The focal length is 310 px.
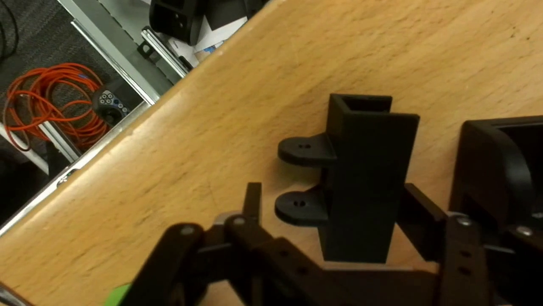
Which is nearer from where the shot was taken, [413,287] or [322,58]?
[413,287]

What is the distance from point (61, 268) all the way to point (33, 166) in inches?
51.51

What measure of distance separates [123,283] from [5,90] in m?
1.310

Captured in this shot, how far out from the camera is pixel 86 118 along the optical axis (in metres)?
1.151

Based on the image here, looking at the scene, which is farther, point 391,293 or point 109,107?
point 109,107

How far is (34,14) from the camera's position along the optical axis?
1031 millimetres

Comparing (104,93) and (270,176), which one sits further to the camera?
(104,93)

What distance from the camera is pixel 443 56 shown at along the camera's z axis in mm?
149

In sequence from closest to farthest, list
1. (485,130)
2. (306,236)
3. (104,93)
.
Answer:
(485,130)
(306,236)
(104,93)

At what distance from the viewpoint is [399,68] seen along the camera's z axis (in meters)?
0.151

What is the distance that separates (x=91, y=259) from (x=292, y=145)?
155 mm

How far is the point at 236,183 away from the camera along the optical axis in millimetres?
177

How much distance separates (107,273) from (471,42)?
0.810ft

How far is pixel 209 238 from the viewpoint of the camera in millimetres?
117

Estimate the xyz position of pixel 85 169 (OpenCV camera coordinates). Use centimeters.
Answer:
(-10.6, 0.8, 17.6)

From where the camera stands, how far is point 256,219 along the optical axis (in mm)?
125

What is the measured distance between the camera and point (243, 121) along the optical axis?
16.2 cm

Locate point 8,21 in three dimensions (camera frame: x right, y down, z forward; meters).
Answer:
(-0.883, -0.446, 1.040)

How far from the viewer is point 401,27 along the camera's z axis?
144mm

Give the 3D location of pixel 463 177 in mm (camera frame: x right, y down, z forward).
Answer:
(100, 12, 164)

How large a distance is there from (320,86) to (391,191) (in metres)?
0.061

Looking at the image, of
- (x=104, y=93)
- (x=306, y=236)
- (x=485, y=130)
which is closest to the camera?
(x=485, y=130)

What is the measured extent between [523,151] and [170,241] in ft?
0.539
